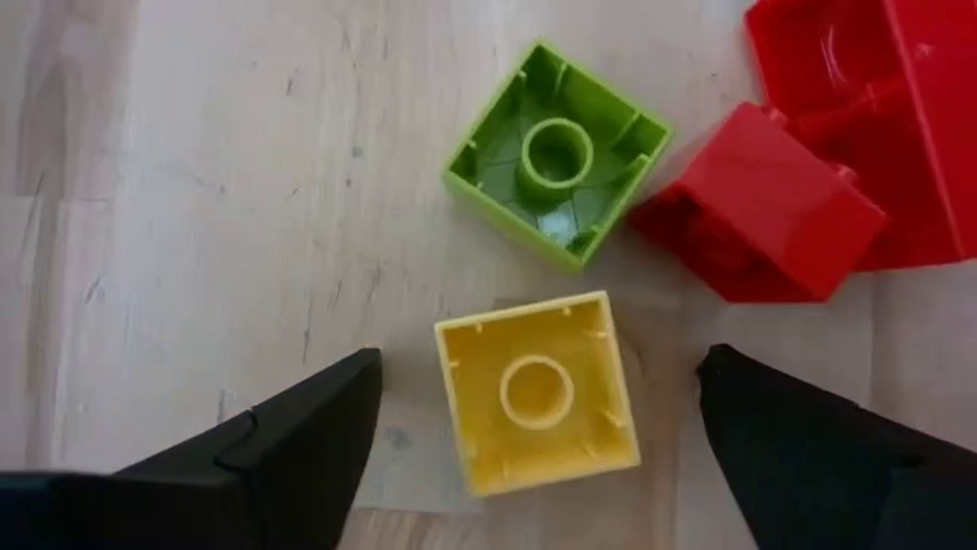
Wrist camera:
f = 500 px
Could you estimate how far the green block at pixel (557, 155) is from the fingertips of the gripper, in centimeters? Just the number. 5
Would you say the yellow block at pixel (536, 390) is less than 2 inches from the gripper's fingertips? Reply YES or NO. YES.
